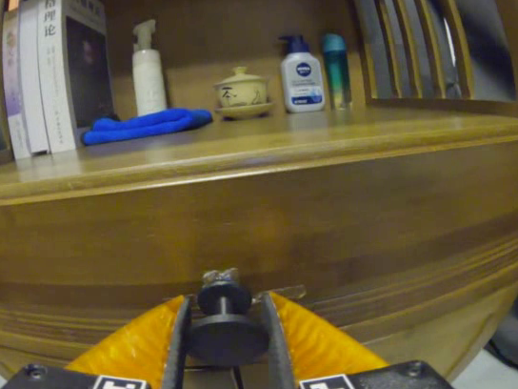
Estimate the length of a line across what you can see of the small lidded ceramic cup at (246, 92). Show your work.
True size: about 7.0 cm
Endpoints: (215, 94), (268, 92)
Apparent size = sqrt((268 - 215)^2 + (94 - 92)^2) = 53 px
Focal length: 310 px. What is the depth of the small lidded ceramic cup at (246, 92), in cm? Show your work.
Depth = focal length * true size / apparent size = 310 * 7.0 / 53 = 40.9 cm
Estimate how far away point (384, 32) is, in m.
0.35
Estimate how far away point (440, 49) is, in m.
0.26
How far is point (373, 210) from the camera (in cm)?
13.1
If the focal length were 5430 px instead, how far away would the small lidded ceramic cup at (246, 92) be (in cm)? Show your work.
Depth = focal length * true size / apparent size = 5430 * 7.0 / 53 = 717.2 cm
